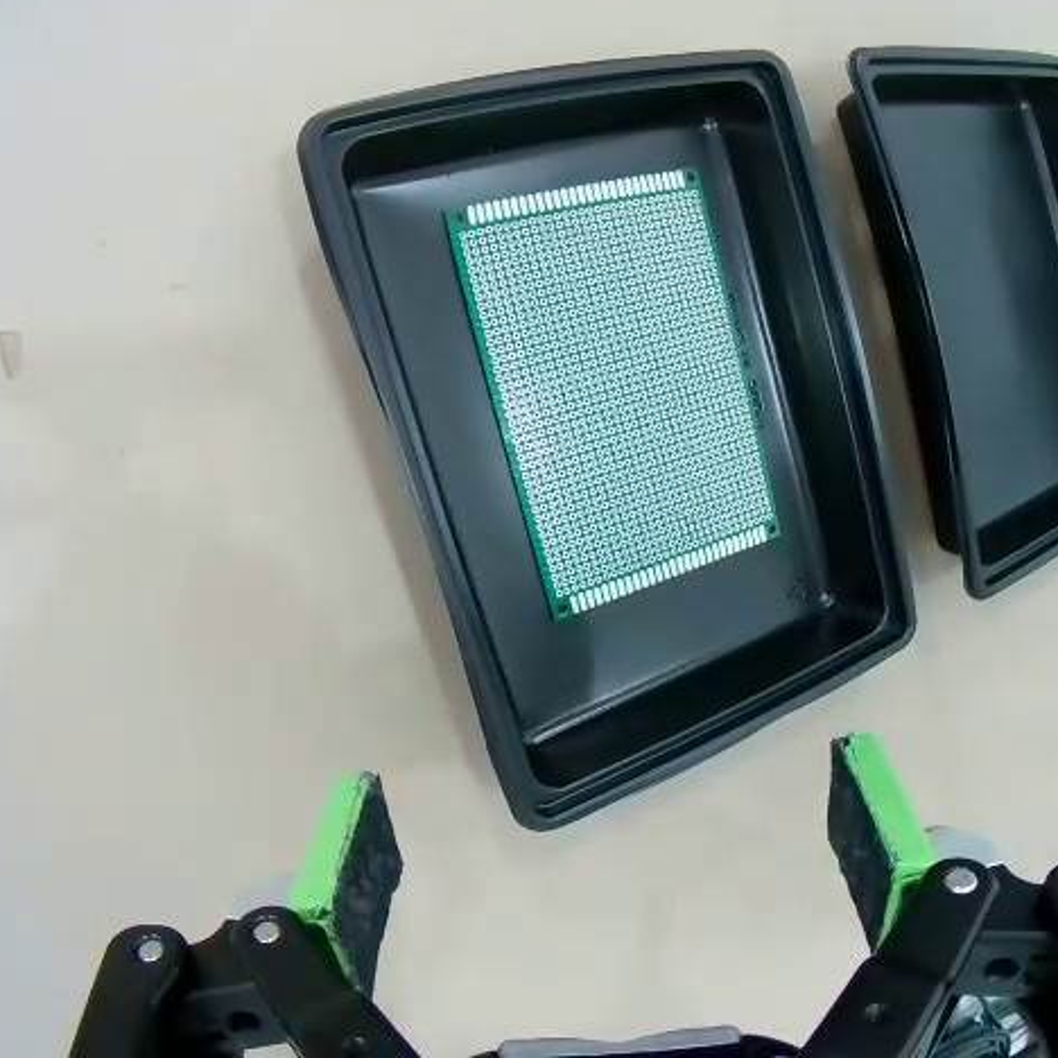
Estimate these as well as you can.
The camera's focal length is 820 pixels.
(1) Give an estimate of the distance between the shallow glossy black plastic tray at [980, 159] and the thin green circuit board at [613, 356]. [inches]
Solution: Straight line: 7.0 in.
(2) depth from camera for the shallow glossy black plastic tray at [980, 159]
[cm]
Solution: About 27.6 cm from the camera.
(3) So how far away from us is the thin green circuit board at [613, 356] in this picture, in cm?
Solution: The depth is 22.6 cm.
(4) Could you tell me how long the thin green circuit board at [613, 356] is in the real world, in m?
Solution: 0.116 m end to end.
